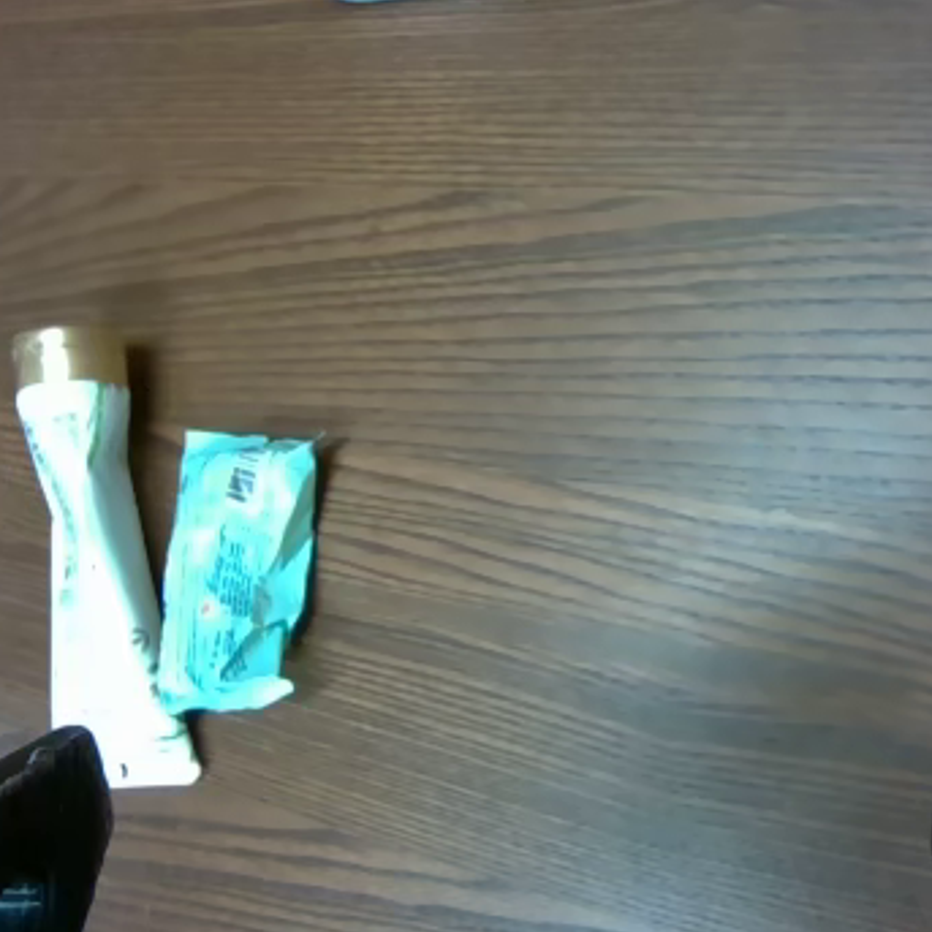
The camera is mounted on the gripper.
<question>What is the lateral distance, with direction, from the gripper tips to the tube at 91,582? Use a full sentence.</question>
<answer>Relative to the jaws, the side-to-side position of the tube at 91,582 is 190 millimeters to the left.</answer>
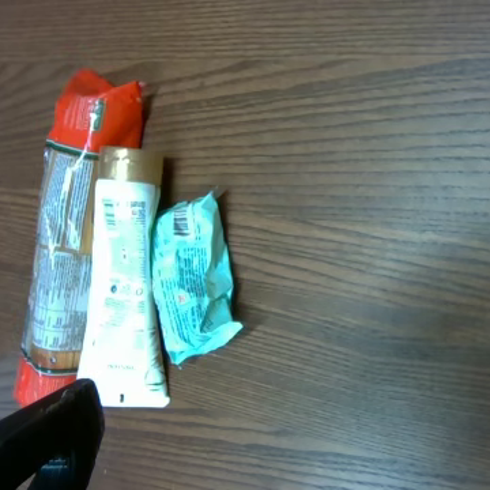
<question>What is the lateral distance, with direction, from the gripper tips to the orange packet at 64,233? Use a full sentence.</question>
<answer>Relative to the jaws, the side-to-side position of the orange packet at 64,233 is 201 millimeters to the left.</answer>
